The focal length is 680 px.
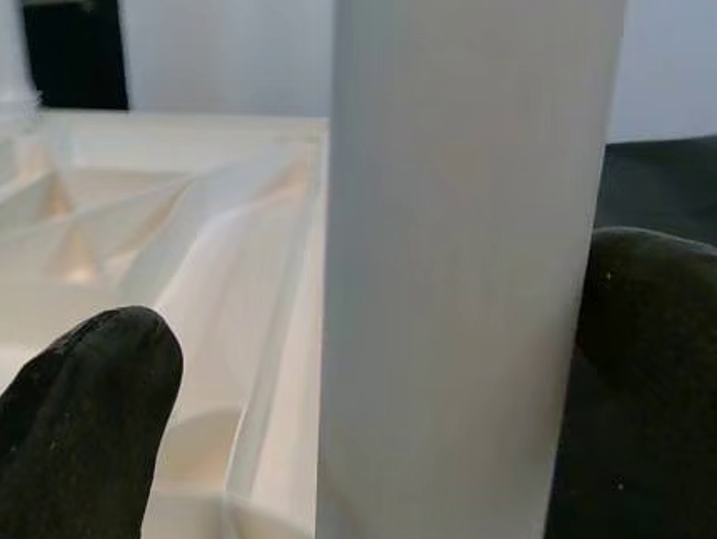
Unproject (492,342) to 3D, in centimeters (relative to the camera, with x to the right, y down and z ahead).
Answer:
(1.5, 0.8, 8.1)

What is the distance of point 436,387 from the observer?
8.3cm

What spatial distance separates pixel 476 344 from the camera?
0.266ft

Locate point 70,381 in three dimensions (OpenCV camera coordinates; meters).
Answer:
(-0.031, 0.012, 0.071)

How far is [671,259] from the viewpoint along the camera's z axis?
0.081 meters

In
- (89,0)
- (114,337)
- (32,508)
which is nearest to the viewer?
(32,508)

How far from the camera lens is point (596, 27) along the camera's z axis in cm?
7.1

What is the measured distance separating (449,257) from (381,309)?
0.011 metres

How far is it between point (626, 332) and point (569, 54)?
0.110 feet

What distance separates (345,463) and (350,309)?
0.022 meters

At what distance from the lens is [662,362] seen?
7.7 centimetres

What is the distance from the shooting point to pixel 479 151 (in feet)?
0.237

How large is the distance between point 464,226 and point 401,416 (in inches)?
1.01

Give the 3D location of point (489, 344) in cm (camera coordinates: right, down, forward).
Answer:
(1.5, 0.9, 8.1)

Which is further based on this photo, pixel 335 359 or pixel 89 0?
pixel 89 0

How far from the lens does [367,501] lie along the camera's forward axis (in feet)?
0.303

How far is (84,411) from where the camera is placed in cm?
7.0

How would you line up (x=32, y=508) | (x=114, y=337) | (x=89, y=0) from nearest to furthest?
(x=32, y=508) → (x=114, y=337) → (x=89, y=0)

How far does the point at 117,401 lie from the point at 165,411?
19 mm

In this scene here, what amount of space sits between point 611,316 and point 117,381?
2.38 inches

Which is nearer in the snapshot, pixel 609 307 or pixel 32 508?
pixel 32 508

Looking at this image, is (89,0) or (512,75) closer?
(512,75)

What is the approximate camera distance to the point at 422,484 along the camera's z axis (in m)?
0.088
